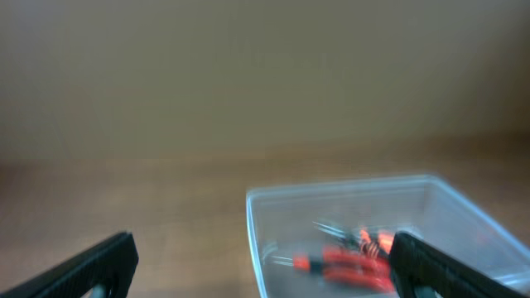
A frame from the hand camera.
The side of the gripper that the container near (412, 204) is on is the right.
The along-axis distance from the fingertips to the container works out to 292 millimetres.
